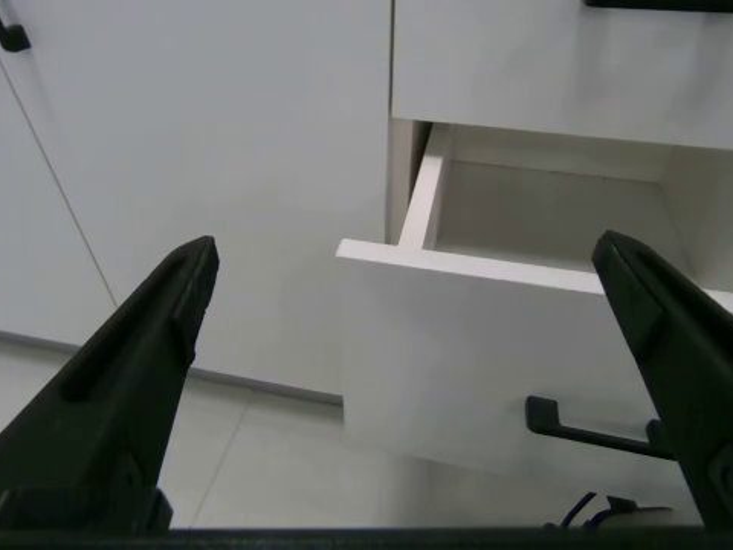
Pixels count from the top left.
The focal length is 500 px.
How far is the drawer at column 529, row 367 from the spot at column 547, row 191?

~15.4 in

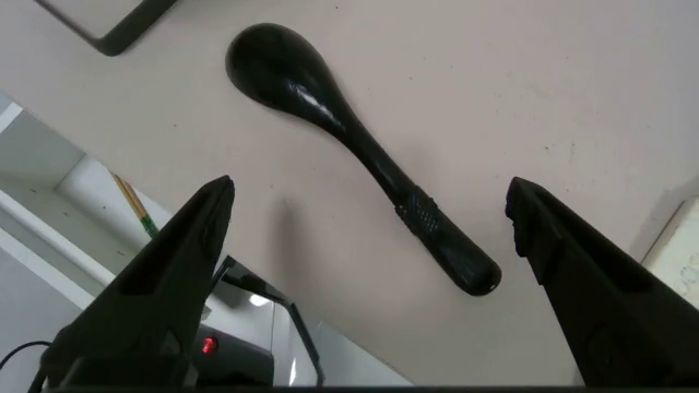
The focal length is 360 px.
How far is the spoon at column 360, row 158 from the spot at column 619, row 167?

~5.3 in

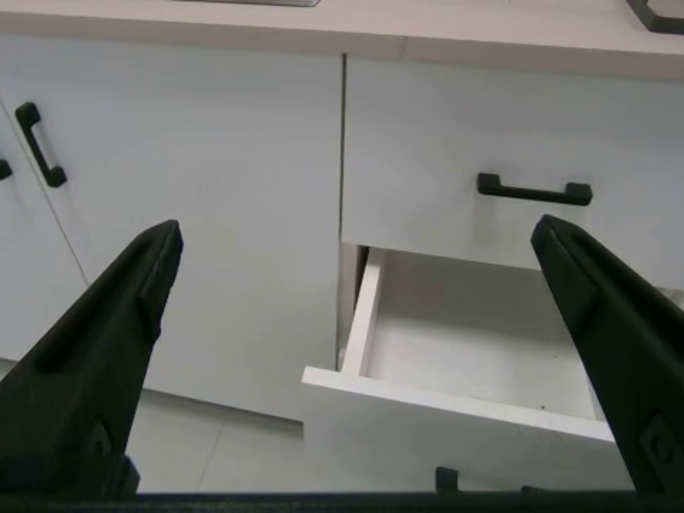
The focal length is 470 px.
How far is the spot at column 254, row 364 from the open drawer at column 472, row 355?

~13.0 in

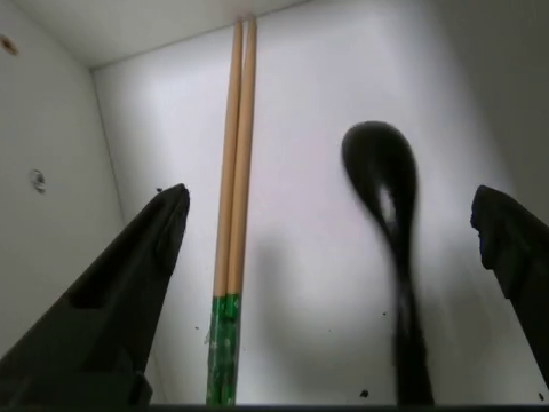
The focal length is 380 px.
How far is the blurred black spoon at column 383, row 183 from the spot at column 98, row 94?

~7.0 in

